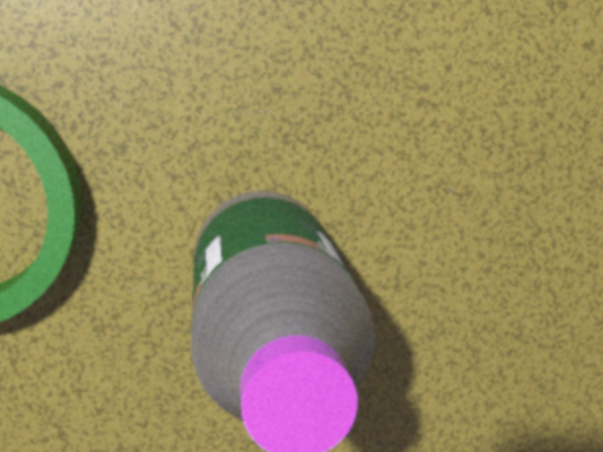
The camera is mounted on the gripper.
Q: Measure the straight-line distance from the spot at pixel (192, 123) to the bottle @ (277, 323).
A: 14 cm.
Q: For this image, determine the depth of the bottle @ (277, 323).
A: 25 cm.
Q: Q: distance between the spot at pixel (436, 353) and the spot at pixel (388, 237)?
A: 6 cm.
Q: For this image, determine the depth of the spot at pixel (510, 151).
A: 39 cm.
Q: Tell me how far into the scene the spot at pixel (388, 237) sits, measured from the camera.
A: 39 cm.
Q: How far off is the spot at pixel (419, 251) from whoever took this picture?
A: 39 cm.
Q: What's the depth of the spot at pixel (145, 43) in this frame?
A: 36 cm.
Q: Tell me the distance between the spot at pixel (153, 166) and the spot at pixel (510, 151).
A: 15 cm.
